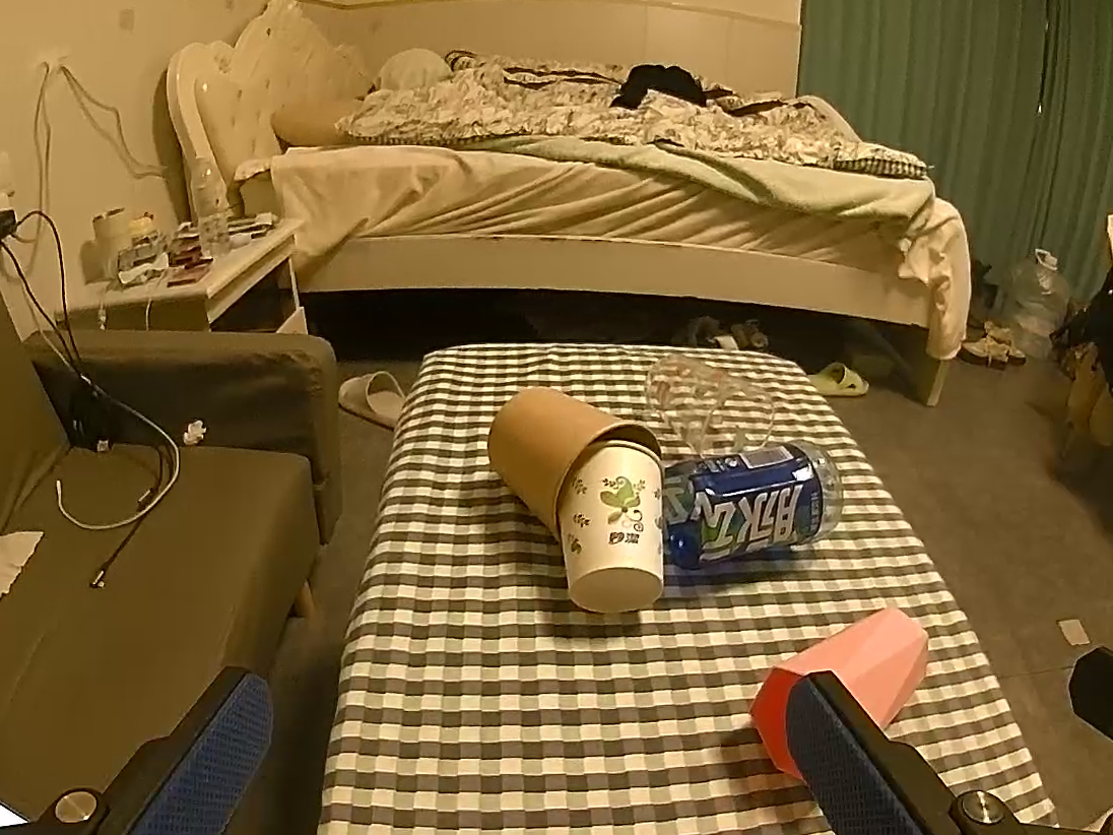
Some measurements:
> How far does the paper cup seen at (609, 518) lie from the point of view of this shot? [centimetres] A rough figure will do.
From where the picture was taken, the paper cup seen at (609, 518) is about 34 centimetres away.
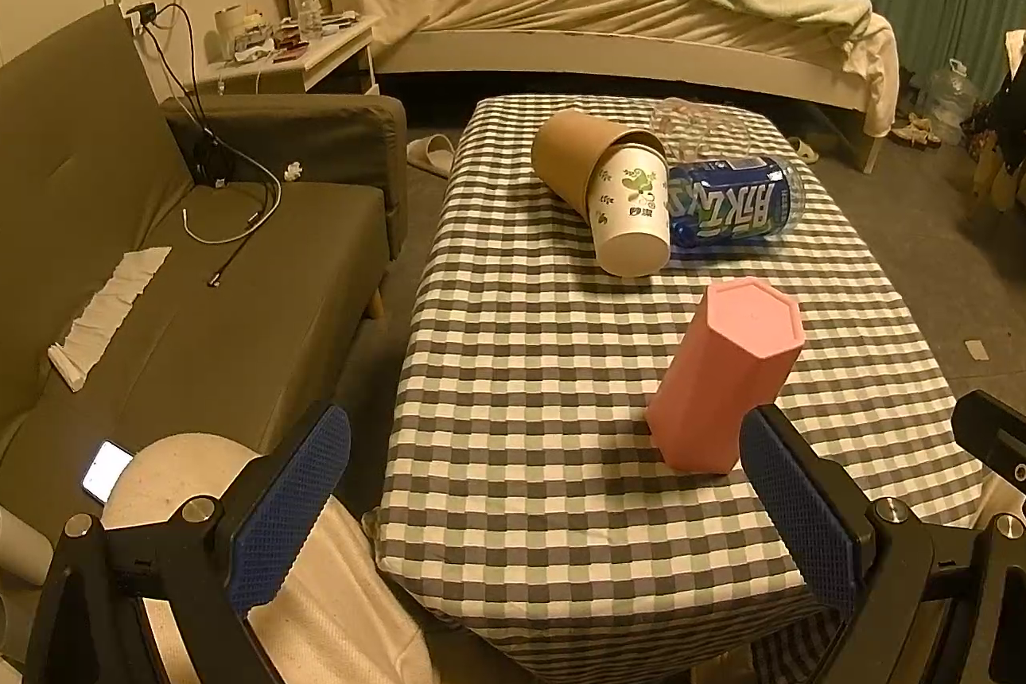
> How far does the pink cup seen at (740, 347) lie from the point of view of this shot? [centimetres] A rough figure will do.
From where the picture was taken, the pink cup seen at (740, 347) is about 19 centimetres away.
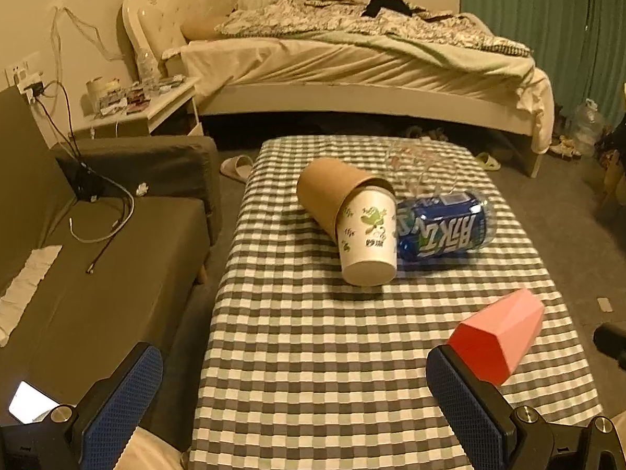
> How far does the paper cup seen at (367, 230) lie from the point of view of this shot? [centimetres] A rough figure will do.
From where the picture was taken, the paper cup seen at (367, 230) is about 29 centimetres away.
